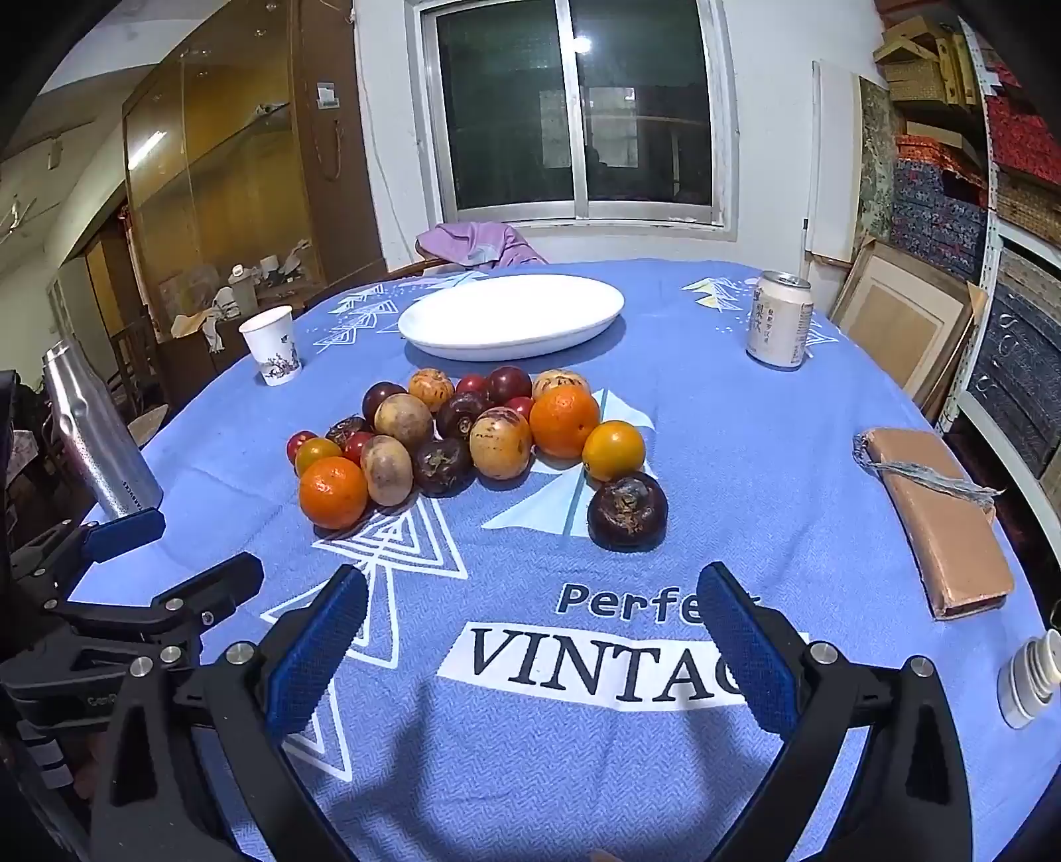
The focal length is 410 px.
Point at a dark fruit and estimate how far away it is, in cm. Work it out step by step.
Pixel: (628, 510)
Endpoints: (588, 510), (667, 510)
Size in pixels = 667 - 588 = 79 px
Real size ≈ 4.2 cm
Depth = focal length · real size / size in pixels = 410 · 4.2 / 79 = 21.8 cm
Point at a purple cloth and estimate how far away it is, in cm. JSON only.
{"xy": [469, 243], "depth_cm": 116.9}
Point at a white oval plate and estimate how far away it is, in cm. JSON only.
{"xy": [510, 315], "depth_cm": 48.9}
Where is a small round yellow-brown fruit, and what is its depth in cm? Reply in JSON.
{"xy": [429, 384], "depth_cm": 31.7}
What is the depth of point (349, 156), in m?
1.091
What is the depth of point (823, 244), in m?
1.103
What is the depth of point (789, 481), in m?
0.234
